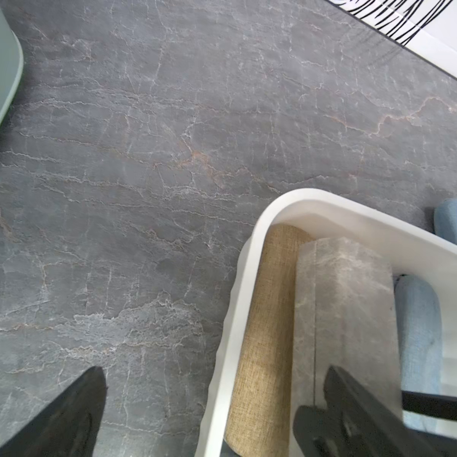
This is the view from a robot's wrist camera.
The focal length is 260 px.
Lateral offset, tool tip to the blue case at 419,335 (centimeters)?
It's 17.6 centimetres right.
Quick one: is the flat grey-beige case at 349,300 leftward of the tool tip? Yes or no?
No
Is the tan case at 264,335 left or right of the robot hand?
Confirmed: right.
How far must you still advance to be level with the tan case at 264,335 (centimeters)?
Roughly 6.9 centimetres.
From the tips of the fingers, how far forward along the approach axis is the blue case at 419,335 (centimeters)?
The blue case at 419,335 is 9.6 centimetres ahead.
